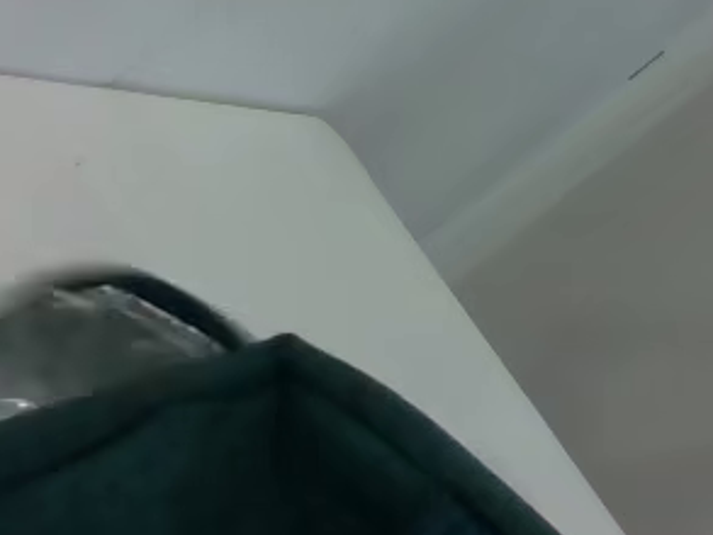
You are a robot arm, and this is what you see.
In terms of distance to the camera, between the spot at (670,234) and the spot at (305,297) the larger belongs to the spot at (670,234).
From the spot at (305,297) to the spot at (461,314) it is 7.5 inches.
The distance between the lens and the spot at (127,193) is 26.7 inches.
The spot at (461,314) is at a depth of 36.6 inches.
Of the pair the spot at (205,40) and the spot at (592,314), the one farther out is the spot at (592,314).
